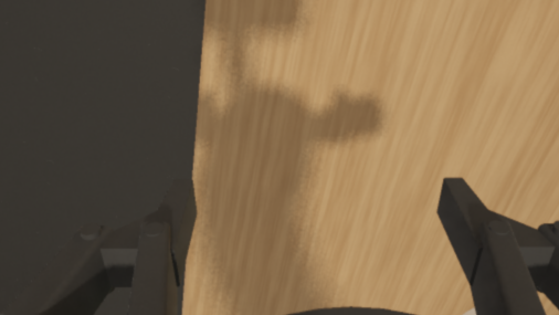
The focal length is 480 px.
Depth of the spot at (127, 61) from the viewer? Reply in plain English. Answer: Along the camera's viewing axis, the spot at (127, 61) is 116.4 cm out.
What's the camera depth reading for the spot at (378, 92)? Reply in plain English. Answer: Looking through the camera, the spot at (378, 92) is about 32.2 cm away.
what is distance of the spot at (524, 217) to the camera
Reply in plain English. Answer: The distance between the lens and the spot at (524, 217) is 38.1 cm.
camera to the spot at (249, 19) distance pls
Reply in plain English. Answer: The spot at (249, 19) appears at a camera distance of 29.5 cm.
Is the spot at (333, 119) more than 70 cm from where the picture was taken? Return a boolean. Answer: false
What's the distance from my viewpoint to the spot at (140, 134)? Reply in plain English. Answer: The spot at (140, 134) lies at roughly 127.9 cm from the camera.
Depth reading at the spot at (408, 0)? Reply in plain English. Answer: The camera is separated from the spot at (408, 0) by 28.8 cm.
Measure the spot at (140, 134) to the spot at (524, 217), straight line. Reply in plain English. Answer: The estimated distance from the spot at (524, 217) to the spot at (140, 134) is 106.7 cm.
